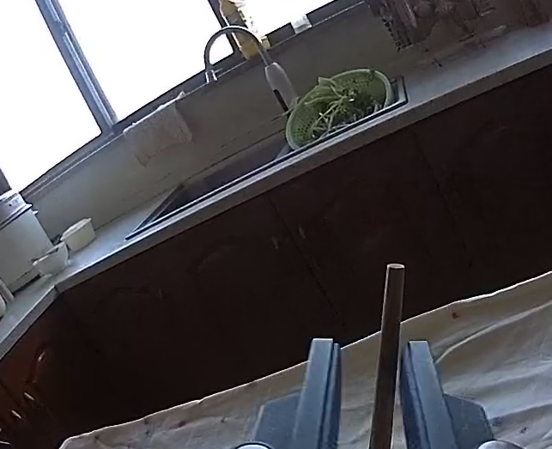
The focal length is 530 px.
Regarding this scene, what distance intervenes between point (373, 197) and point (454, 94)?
28.6 cm

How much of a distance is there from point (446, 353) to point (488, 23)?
1.20 metres

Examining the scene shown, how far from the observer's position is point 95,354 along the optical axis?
4.818ft

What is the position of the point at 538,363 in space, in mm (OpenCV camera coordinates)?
(188, 103, 341)

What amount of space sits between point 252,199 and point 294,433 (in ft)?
3.66

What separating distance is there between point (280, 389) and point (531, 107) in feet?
2.77

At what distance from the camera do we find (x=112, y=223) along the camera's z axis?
1814 millimetres

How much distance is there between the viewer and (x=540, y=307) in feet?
1.23

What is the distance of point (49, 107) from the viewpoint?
2046 millimetres

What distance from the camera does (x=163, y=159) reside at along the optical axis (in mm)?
1806

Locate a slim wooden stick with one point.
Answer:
(383, 403)

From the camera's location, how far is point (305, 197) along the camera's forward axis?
3.855 ft

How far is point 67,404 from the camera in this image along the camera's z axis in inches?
50.81

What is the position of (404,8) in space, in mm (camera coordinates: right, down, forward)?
(331, -581, 1302)

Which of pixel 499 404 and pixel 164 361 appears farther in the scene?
pixel 164 361

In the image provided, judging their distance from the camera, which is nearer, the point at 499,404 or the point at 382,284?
the point at 499,404

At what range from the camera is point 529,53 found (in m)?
0.98

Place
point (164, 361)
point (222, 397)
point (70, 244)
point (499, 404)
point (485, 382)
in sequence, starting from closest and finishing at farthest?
point (499, 404)
point (485, 382)
point (222, 397)
point (164, 361)
point (70, 244)
